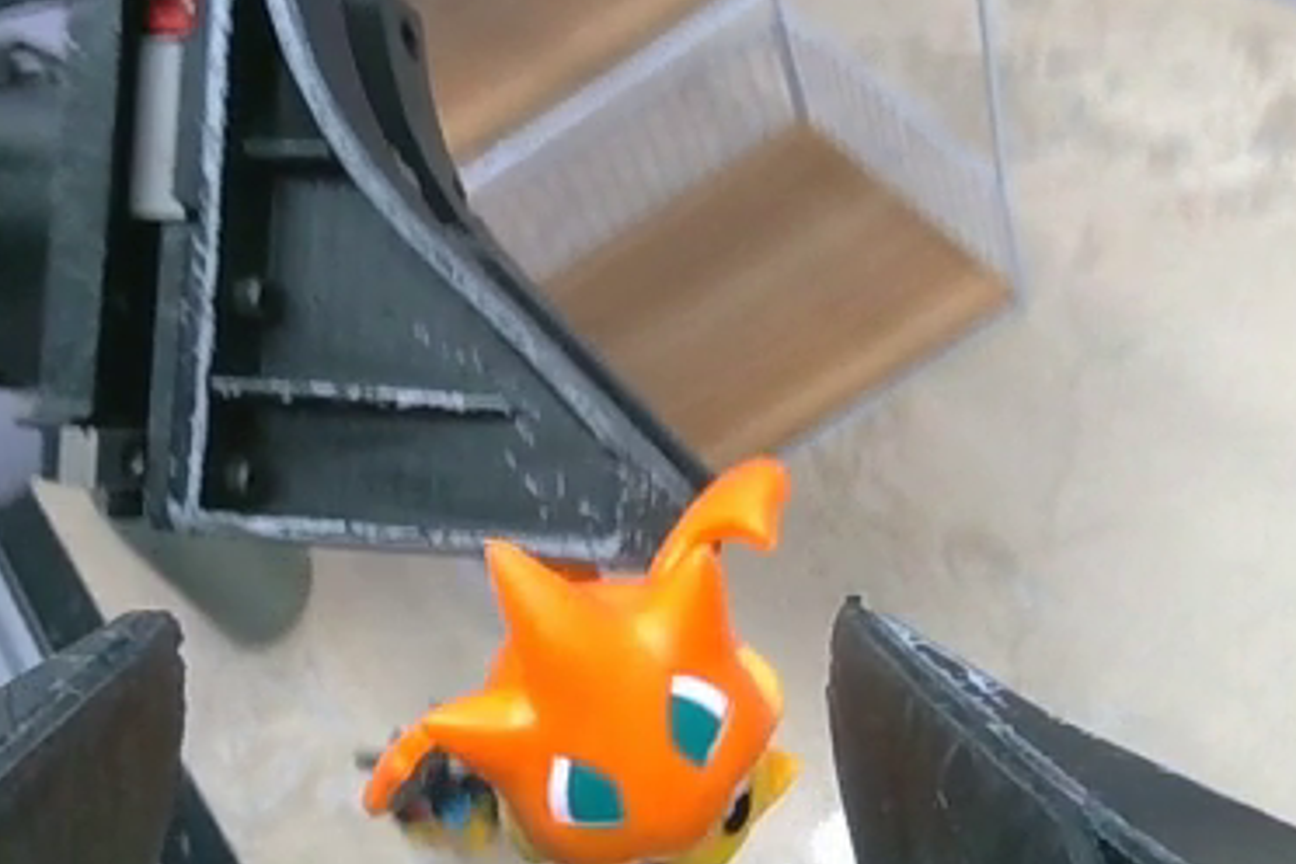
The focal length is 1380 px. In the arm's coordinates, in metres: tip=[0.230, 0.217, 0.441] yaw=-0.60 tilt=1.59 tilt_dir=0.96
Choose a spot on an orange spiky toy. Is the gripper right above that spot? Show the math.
Orange spiky toy: at (611, 743)
Going straight down, the gripper lands at: (527, 673)
Offset right in the image ≈ 0.007 m
Offset up in the image ≈ -0.006 m
Image right, in the arm's axes = (cos(yaw), sin(yaw)) = (cos(-0.60), sin(-0.60)) = (0.825, -0.565)
Image up, in the arm's axes = (-sin(yaw), cos(yaw)) = (0.565, 0.825)
Move = offset right · image right + offset up · image up = 0.007 · (0.825, -0.565) + (-0.006) · (0.565, 0.825) = (0.002, -0.009) m
Target = tip + move = (0.230, 0.217) + (0.002, -0.009) = (0.232, 0.208) m
Length of the move = √(0.002² + (-0.009)²) = 0.009 m
Lined up (within 0.02 m)? 0.009 < 0.02, so yes
